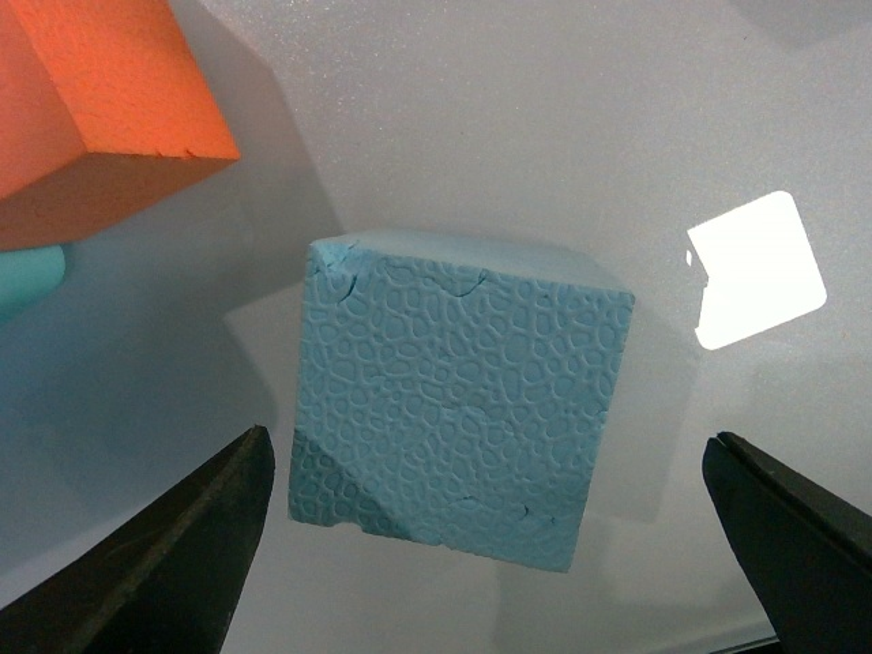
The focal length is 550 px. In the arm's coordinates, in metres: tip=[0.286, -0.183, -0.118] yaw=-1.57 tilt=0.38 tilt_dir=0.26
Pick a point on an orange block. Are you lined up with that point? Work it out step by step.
Orange block: at (96, 109)
Spot straight below the gripper: (483, 444)
Gap right in the image: about -0.079 m
Gap up in the image: about 0.063 m
Image right, in the arm's axes = (cos(yaw), sin(yaw)) = (cos(-1.57), sin(-1.57)) = (0.001, -1.000)
Image up, in the arm's axes = (-sin(yaw), cos(yaw)) = (1.000, 0.001)
Move = gap right * image right + gap up * image up = -0.079 * (0.001, -1.000) + 0.063 * (1.000, 0.001) = (0.063, 0.079) m
Target = tip + move = (0.286, -0.183) + (0.063, 0.079) = (0.349, -0.104) m
Distance to move = sqrt(0.063^2 + 0.079^2) = 0.101 m
Lined up (within 0.02 m)? 0.101 >= 0.02, so no
